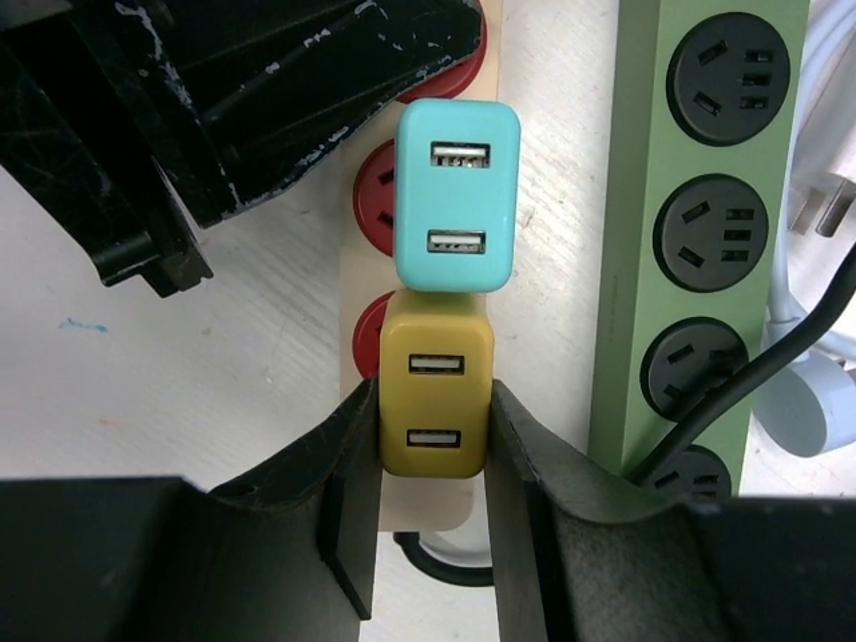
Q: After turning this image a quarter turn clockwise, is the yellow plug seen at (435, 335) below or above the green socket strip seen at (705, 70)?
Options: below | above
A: above
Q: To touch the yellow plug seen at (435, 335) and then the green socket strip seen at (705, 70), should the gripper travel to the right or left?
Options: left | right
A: right
